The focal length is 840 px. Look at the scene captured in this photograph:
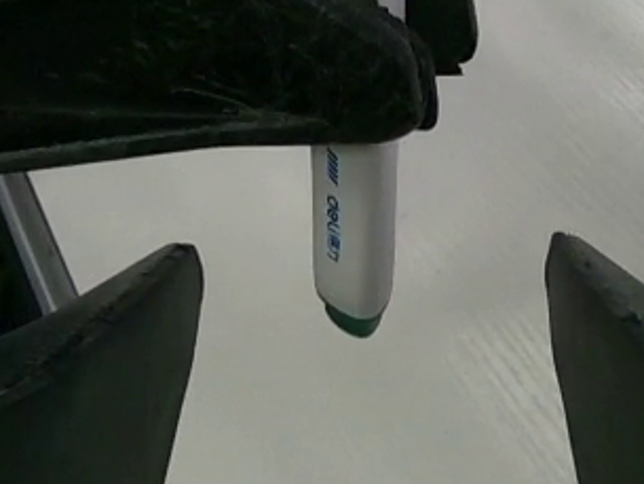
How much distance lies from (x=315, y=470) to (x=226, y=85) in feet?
0.961

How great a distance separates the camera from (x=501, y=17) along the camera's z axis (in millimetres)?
348

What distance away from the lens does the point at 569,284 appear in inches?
5.04

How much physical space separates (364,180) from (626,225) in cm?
21.4

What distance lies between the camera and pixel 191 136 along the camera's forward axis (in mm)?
111

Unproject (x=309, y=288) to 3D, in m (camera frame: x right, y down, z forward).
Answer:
(-0.005, 0.021, 0.393)

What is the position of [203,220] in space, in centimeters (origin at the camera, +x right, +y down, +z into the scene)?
(-6.1, -1.2, 44.4)

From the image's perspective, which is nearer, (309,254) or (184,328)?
(184,328)

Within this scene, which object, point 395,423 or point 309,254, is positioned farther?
point 309,254

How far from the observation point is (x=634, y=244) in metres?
0.299

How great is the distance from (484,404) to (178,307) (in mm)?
215

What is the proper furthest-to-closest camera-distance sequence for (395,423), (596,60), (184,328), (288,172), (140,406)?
(288,172), (395,423), (596,60), (184,328), (140,406)

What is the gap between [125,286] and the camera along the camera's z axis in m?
0.121

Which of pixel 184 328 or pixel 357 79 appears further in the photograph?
pixel 184 328

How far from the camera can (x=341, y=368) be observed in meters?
0.375

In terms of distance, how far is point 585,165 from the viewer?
0.315 m

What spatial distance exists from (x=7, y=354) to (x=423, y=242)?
0.270m

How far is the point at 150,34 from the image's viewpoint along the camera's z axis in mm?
105

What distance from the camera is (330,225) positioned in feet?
0.411

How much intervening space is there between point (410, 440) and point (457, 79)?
0.153 m

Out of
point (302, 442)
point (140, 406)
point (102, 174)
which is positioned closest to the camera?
point (140, 406)

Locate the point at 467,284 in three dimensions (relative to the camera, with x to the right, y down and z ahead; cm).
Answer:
(6.0, 1.7, 34.1)

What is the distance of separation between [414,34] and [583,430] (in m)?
0.062
